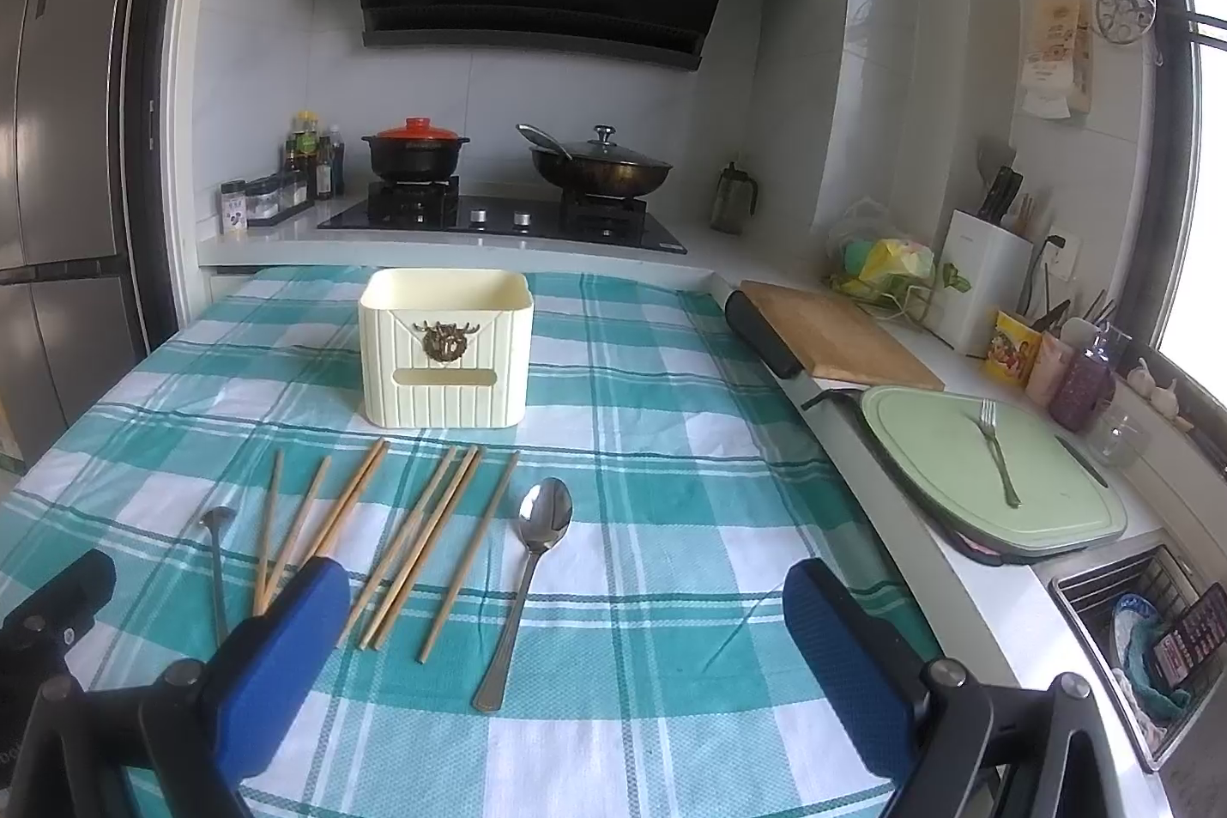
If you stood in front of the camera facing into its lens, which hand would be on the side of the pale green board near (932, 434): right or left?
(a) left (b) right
a
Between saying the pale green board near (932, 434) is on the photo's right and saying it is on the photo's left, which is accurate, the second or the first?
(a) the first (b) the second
a
